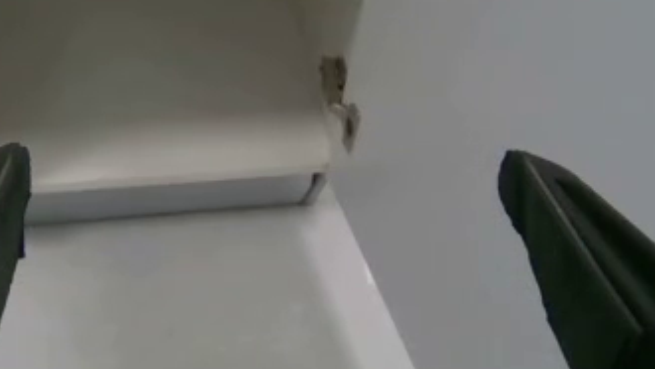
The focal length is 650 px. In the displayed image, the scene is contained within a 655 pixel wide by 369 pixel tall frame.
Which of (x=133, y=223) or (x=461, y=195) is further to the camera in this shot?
(x=133, y=223)

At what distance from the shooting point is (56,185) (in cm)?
67.2

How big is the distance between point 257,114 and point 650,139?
49.9 centimetres

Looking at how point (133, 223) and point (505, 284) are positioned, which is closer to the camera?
point (505, 284)

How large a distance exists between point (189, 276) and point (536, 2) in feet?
1.707

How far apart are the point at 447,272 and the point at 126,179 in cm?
36.3

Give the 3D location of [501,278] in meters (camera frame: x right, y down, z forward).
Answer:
(0.112, 0.062, 0.451)

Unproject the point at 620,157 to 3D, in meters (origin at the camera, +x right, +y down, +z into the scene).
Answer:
(0.138, -0.013, 0.338)

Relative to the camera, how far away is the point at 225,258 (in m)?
0.776

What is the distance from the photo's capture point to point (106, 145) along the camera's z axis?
711 mm

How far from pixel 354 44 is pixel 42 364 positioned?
476 mm

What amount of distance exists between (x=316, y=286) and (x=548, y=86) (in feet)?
1.492

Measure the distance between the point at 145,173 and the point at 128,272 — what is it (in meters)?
0.133

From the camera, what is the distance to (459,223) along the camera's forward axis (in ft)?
1.612

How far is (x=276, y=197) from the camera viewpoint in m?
0.821

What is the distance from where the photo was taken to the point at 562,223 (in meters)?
0.112

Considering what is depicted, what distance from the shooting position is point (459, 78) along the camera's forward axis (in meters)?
0.455

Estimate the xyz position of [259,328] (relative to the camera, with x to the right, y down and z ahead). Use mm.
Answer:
(-79, 163, 736)

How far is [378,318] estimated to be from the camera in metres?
0.752

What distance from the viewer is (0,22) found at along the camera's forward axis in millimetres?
786
